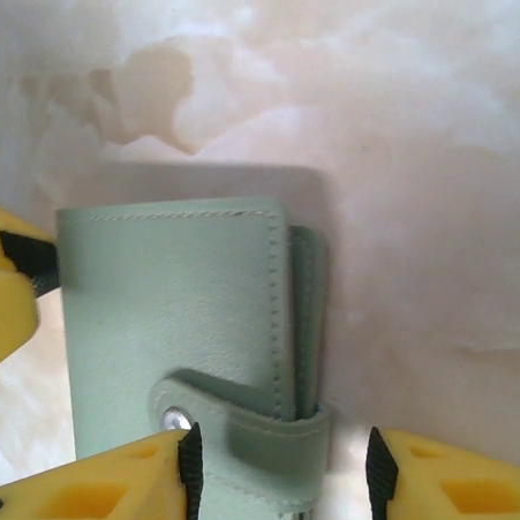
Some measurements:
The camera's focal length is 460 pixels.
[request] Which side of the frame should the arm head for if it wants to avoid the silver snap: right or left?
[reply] Right
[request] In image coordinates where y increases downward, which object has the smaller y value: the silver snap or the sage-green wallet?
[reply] The sage-green wallet
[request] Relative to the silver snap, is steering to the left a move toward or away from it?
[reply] Toward
